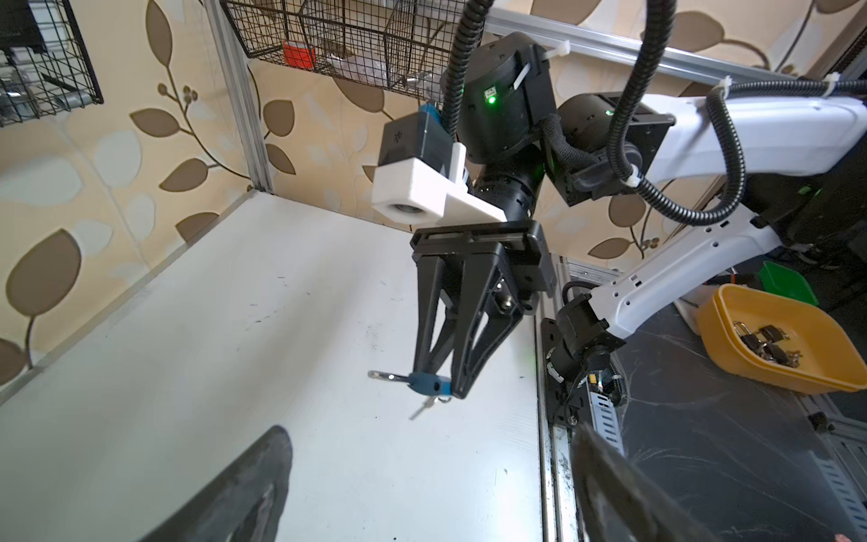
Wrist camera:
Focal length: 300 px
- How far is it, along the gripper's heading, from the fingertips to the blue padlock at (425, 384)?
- Approx. 6.8 cm.
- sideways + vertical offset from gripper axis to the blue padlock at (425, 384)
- 0.3 cm to the left, 4.6 cm down.
